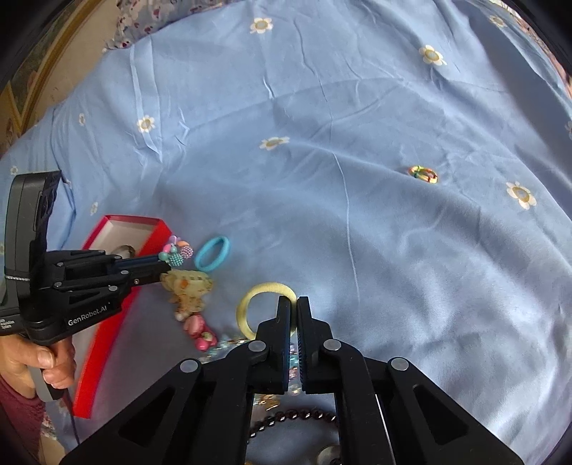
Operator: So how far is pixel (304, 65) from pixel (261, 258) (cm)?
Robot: They're about 35.0 cm apart.
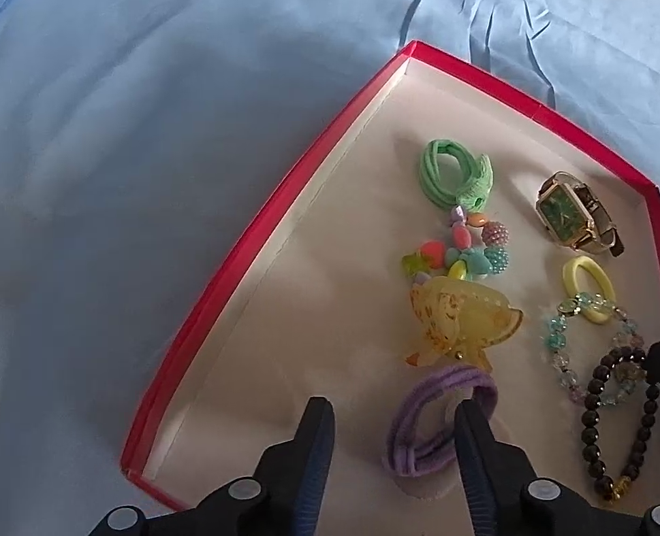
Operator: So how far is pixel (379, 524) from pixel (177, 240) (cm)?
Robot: They're about 13.7 cm apart.
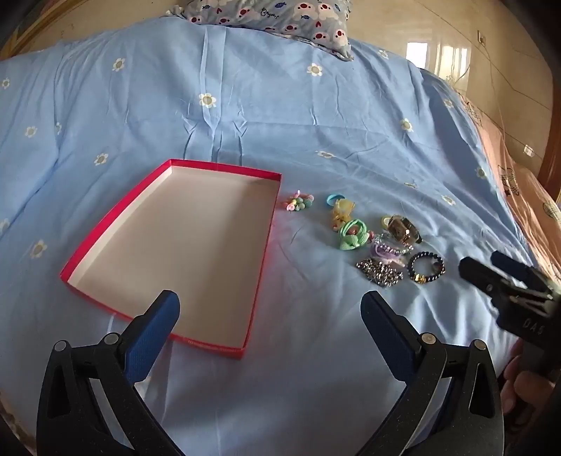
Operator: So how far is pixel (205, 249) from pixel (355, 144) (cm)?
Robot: They're about 47.6 cm apart.
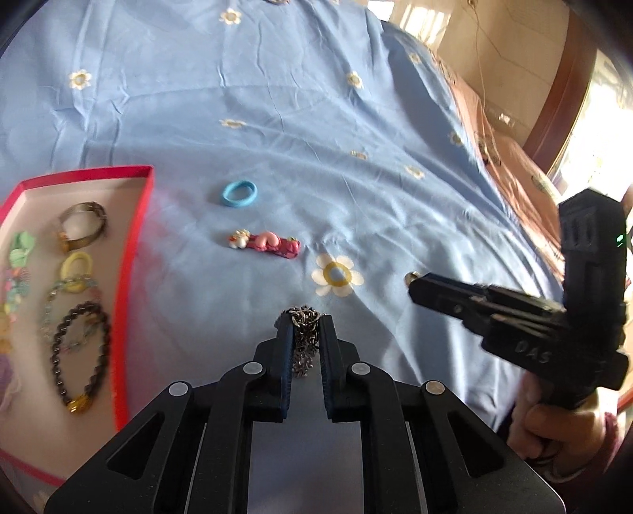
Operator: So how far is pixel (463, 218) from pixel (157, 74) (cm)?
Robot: They're about 59.4 cm apart.
